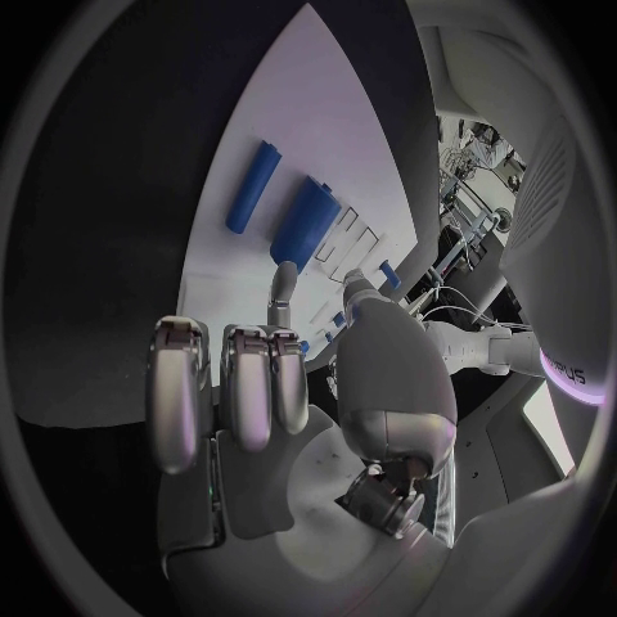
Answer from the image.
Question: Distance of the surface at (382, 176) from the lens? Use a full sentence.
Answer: Seen from the camera, the surface at (382, 176) lies at a depth of 6.1 inches.

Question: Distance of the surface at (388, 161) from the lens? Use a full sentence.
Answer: Seen from the camera, the surface at (388, 161) lies at a depth of 5.7 inches.

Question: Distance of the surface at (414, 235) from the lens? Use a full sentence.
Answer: Seen from the camera, the surface at (414, 235) lies at a depth of 11.8 inches.

